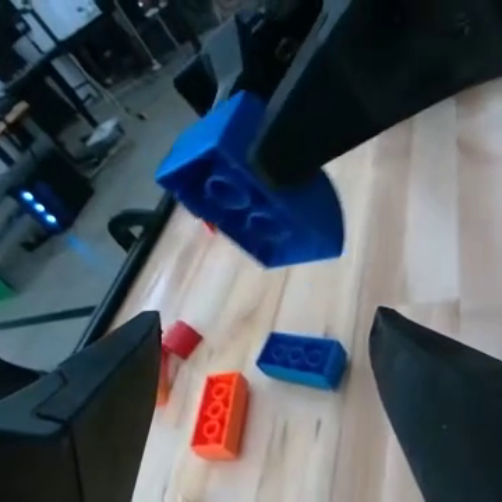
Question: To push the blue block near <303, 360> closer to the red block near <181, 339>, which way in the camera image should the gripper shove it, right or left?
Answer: left

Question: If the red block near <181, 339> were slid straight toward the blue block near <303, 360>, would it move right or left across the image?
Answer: right

